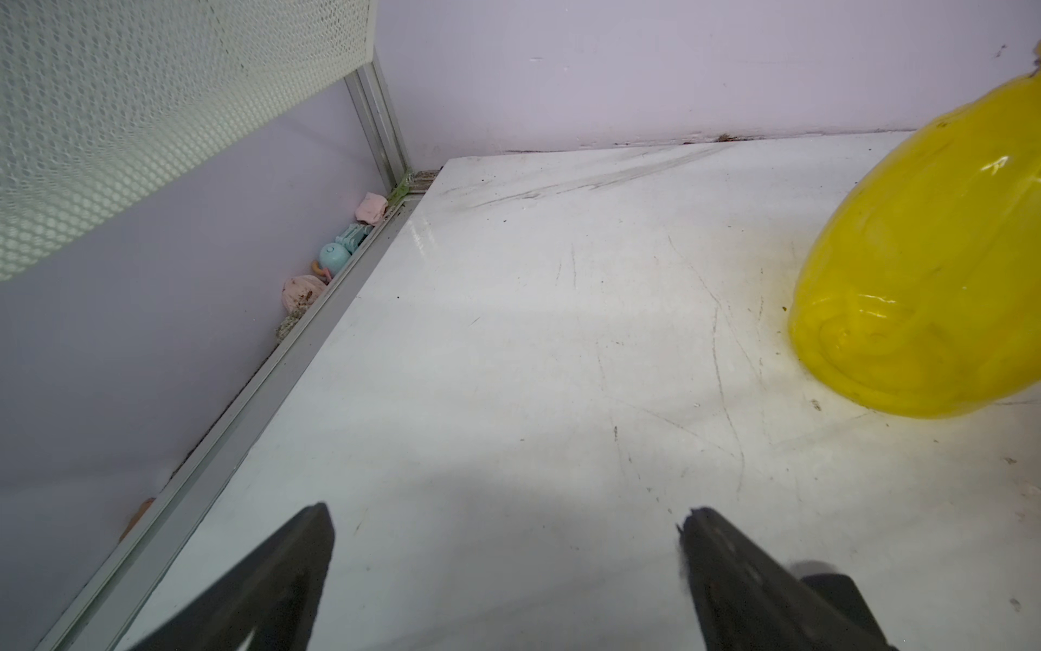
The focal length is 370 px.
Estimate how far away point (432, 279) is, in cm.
28.9
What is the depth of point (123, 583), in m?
0.184
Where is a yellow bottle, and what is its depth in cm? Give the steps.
Position in the image: (916, 319)
Edge pixels: (914, 133), (914, 415)
Span in pixels = 415 - 133 = 282 px
Real span ~ 11.3 cm
Depth = focal length * real span / span in pixels = 370 * 11.3 / 282 = 14.8 cm
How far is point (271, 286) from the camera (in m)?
0.323
